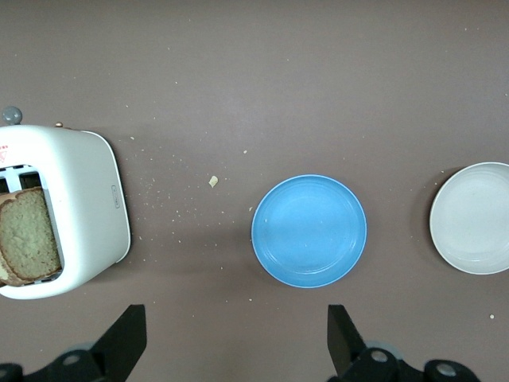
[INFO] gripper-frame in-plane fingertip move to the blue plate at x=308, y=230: 0.100 m right, then 0.035 m down
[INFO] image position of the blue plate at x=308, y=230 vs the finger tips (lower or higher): higher
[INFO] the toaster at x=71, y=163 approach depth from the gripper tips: 0.241 m
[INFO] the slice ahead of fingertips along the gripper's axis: 0.222 m
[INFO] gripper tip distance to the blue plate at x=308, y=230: 0.397 m
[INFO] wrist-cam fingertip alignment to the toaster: 0.231 m left, then 0.082 m up
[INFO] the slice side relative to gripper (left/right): left
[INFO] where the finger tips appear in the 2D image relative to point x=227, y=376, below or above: above
